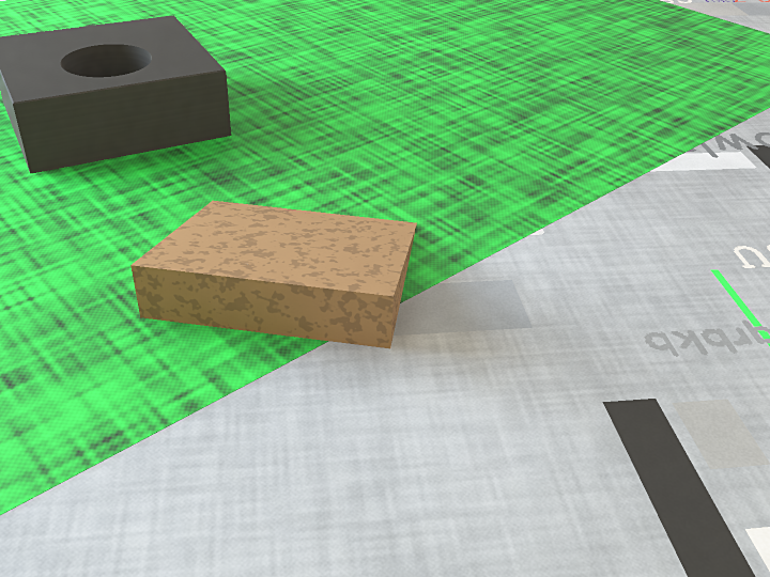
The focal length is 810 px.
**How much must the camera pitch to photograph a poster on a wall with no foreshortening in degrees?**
Approx. 37 degrees

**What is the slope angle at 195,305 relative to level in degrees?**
Approx. 90 degrees

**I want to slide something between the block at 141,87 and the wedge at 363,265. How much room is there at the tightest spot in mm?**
Approx. 48 millimeters

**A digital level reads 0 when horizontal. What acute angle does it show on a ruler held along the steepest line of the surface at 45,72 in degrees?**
Approx. 0 degrees

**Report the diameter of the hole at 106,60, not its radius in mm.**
Approx. 36 millimeters

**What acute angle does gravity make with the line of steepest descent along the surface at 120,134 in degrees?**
Approx. 0 degrees

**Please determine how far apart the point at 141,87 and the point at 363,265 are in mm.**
Approx. 132 millimeters

